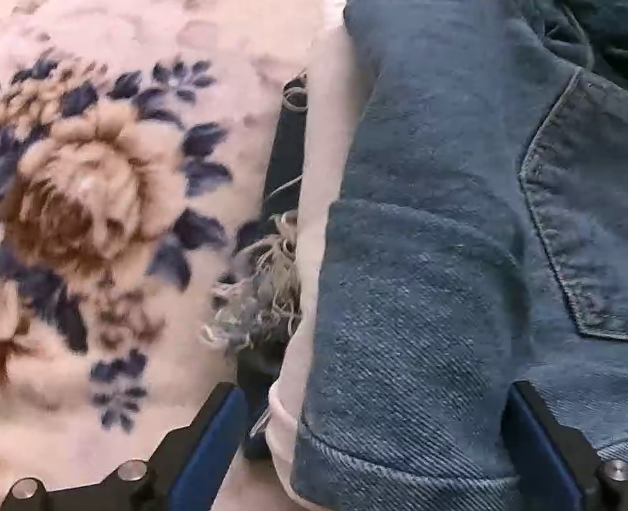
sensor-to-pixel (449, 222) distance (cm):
8.8
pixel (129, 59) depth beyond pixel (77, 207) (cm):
2.9
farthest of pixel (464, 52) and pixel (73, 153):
pixel (73, 153)
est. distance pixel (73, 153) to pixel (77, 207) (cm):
3.0
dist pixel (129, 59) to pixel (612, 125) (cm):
24.9
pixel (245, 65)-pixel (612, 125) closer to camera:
pixel (612, 125)
